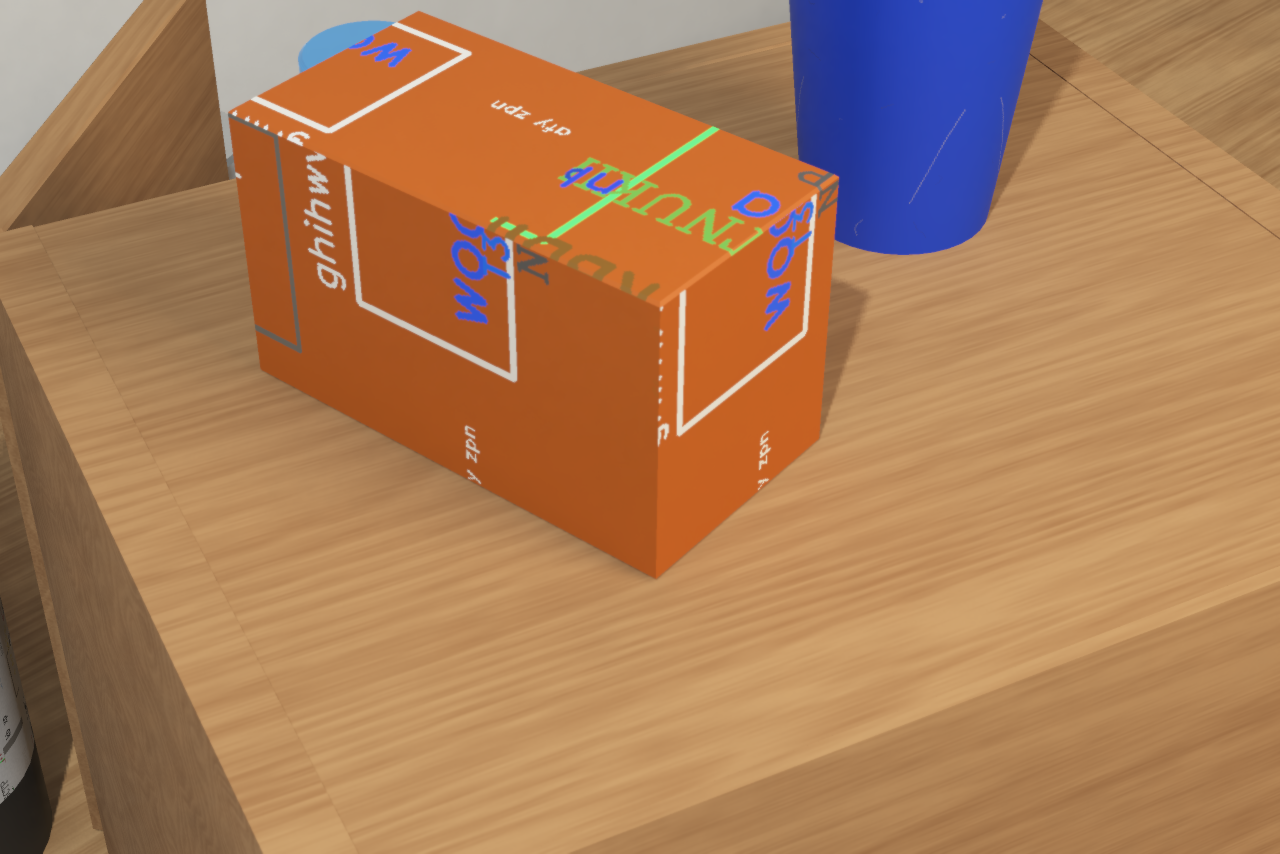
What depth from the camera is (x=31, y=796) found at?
2.417 ft

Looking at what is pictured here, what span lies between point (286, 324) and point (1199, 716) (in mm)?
242

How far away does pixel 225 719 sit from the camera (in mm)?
449

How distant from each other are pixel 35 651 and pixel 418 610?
0.405 metres

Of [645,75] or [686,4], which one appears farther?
[686,4]

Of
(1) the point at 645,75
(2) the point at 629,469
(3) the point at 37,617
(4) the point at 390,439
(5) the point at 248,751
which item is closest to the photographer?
(5) the point at 248,751

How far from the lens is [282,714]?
45.1cm

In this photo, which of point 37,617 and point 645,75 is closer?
point 645,75

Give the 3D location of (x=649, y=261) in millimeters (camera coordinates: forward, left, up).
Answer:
(450, -2, 35)

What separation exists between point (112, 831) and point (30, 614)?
0.535 feet

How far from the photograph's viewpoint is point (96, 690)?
630 millimetres

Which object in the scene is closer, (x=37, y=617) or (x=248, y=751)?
(x=248, y=751)

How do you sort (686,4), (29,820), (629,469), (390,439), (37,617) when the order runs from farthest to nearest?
(686,4) > (37,617) > (29,820) > (390,439) > (629,469)

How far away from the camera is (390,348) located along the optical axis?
19.91 inches

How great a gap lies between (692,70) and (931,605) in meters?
0.254

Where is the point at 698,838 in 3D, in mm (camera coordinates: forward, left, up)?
(439, -12, -85)

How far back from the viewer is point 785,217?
1.530 feet

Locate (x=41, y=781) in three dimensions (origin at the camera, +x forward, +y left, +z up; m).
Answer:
(0.748, 0.211, -0.125)

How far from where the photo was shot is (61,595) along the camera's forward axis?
646 mm

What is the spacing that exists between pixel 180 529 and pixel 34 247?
13.4cm

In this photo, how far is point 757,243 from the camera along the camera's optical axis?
0.461m

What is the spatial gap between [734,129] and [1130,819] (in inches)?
9.61

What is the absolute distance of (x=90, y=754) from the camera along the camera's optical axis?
0.708 m
